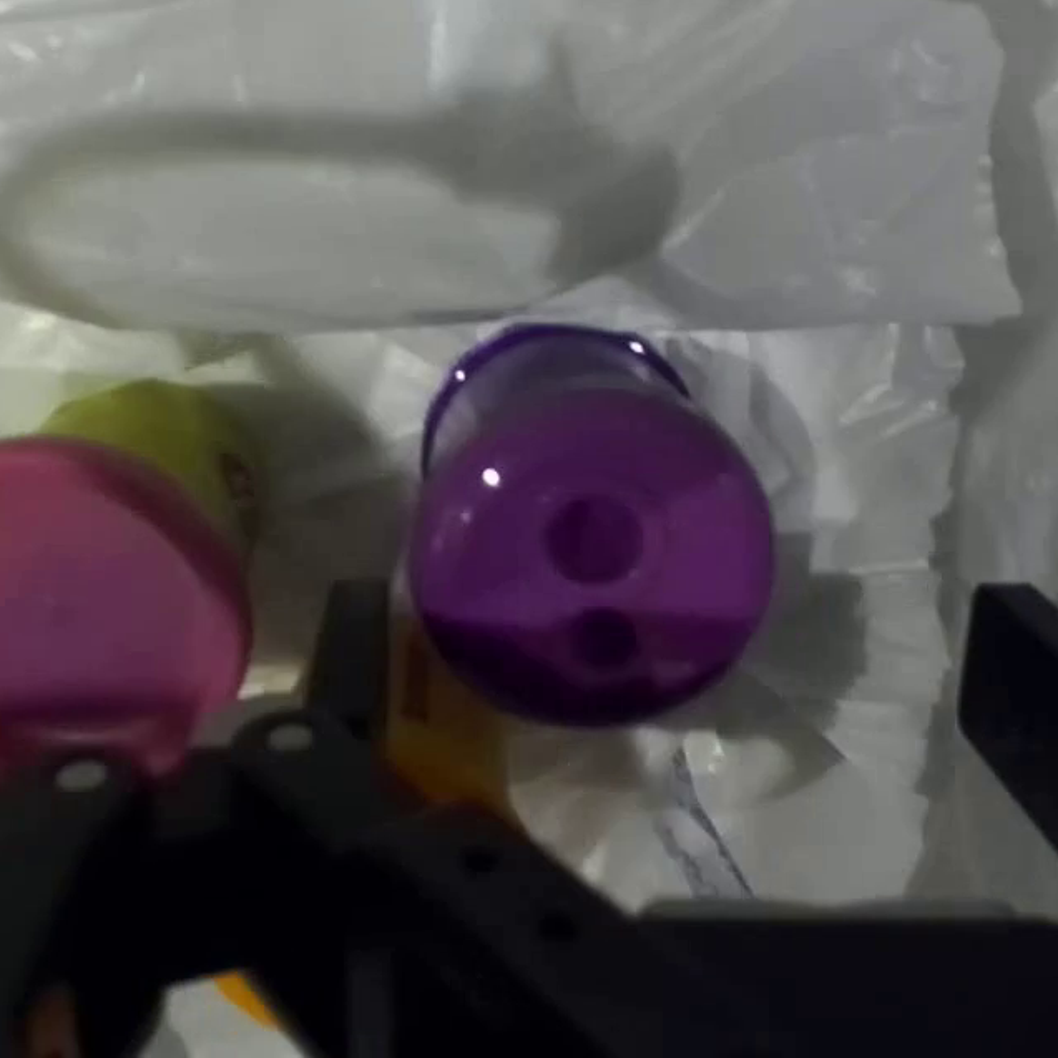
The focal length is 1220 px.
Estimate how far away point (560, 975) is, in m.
0.08
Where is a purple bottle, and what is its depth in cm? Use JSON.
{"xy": [593, 529], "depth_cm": 14.6}
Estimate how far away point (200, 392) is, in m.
0.20
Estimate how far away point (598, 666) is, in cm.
15.1
